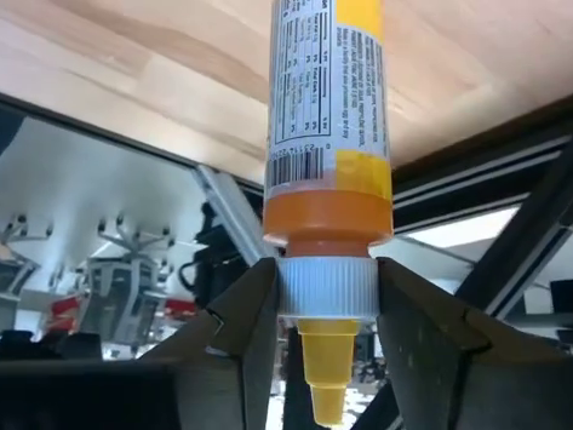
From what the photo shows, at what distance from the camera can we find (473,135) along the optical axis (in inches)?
9.01

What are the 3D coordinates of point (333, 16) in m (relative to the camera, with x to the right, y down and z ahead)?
(0.013, -0.055, 0.109)

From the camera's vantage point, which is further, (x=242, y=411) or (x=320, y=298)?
(x=320, y=298)

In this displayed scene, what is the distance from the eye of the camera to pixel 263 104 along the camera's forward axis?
223 millimetres

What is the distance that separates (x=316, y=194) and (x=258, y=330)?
0.124 feet

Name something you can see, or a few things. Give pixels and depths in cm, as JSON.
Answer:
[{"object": "orange bottle", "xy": [328, 107], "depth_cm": 10.2}]

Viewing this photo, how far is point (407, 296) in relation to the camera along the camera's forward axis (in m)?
0.085

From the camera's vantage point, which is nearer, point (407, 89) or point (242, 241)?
point (407, 89)

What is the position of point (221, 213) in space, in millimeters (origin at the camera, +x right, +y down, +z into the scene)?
(-52, -1, 317)

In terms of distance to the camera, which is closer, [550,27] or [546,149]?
[550,27]

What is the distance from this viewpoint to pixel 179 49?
186 millimetres

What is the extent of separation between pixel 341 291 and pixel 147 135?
21.6 centimetres

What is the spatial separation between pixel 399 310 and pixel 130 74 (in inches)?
7.34

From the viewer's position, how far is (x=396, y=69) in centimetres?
18.4

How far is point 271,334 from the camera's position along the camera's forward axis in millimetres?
88

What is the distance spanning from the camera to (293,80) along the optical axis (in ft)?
0.354

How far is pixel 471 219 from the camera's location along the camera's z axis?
32.6cm

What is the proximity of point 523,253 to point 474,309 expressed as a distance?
5.34 inches
